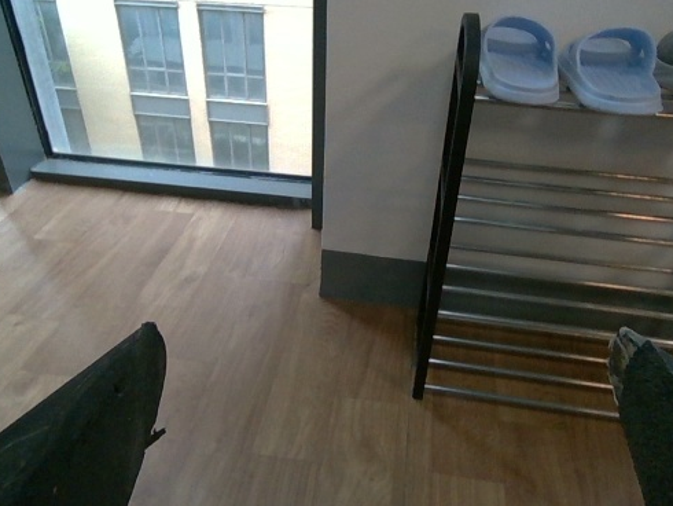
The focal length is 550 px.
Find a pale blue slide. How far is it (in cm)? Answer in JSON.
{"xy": [606, 68], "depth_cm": 64.6}
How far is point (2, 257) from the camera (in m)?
1.140
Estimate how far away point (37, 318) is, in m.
0.996
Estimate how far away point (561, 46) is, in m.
0.710
